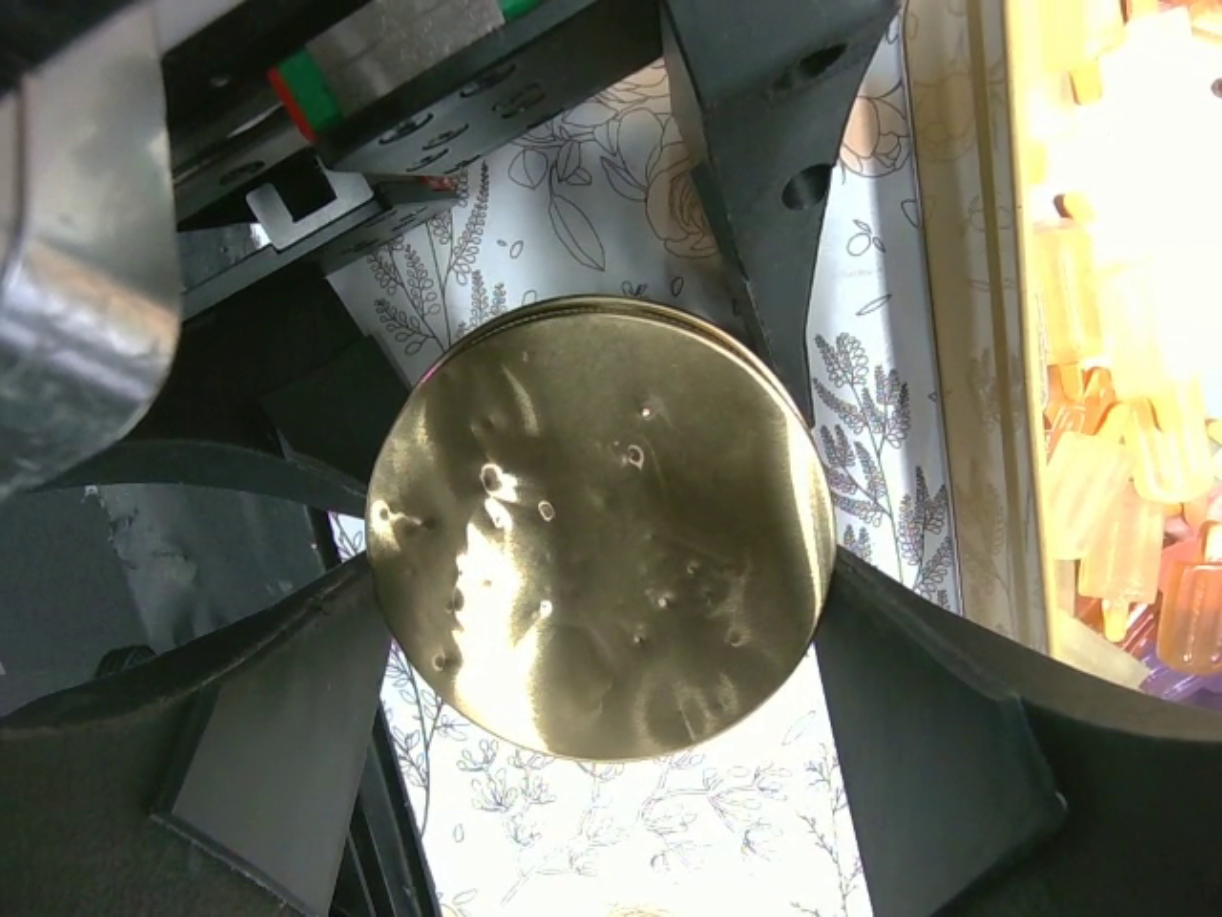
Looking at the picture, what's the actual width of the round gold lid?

Around 7.9 centimeters

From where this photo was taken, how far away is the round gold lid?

Around 12.6 centimeters

